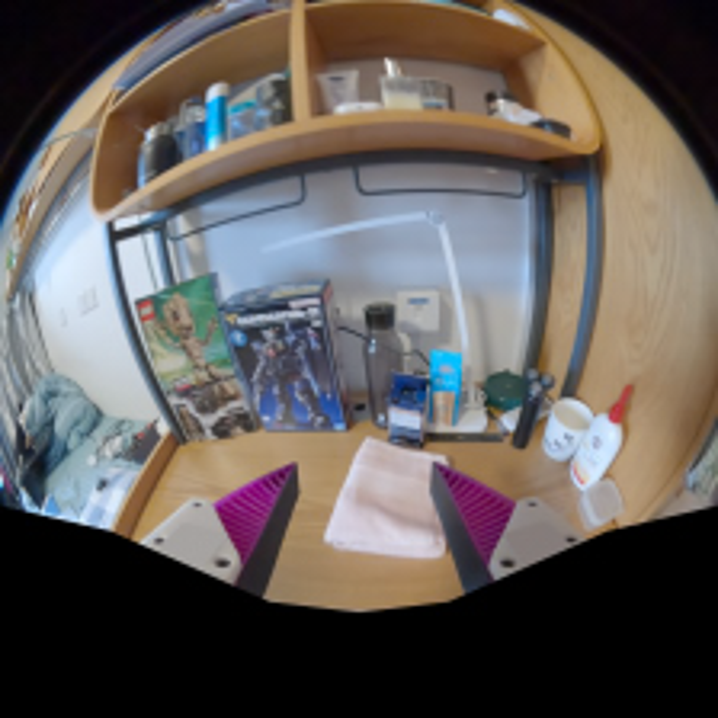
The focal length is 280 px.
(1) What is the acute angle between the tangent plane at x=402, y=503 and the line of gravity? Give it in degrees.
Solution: 76
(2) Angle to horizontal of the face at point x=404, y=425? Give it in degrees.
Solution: 90
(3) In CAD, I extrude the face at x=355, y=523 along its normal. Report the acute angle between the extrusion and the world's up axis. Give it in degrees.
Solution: 15
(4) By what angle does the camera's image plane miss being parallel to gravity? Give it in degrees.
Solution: 29
